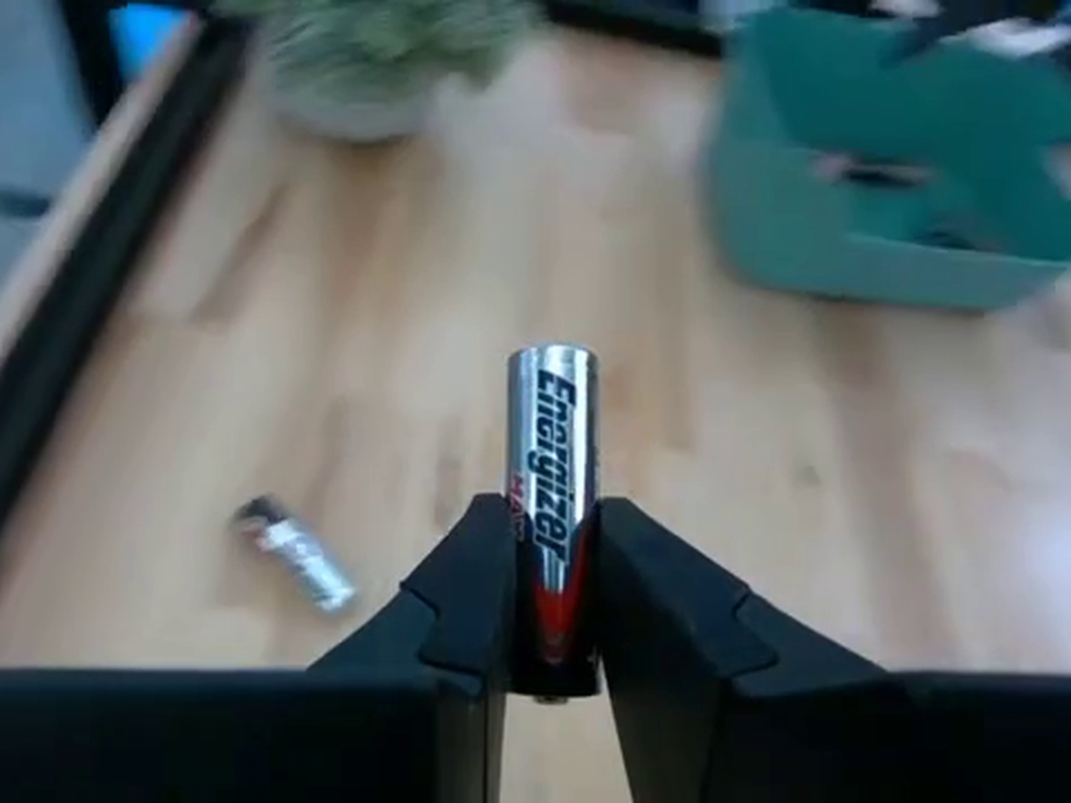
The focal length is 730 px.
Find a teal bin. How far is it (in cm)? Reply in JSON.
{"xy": [1011, 123], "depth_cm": 41.7}
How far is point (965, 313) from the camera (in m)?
0.398
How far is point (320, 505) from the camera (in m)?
0.265
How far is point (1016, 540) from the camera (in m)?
0.319
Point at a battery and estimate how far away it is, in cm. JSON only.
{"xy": [552, 476], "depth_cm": 9.9}
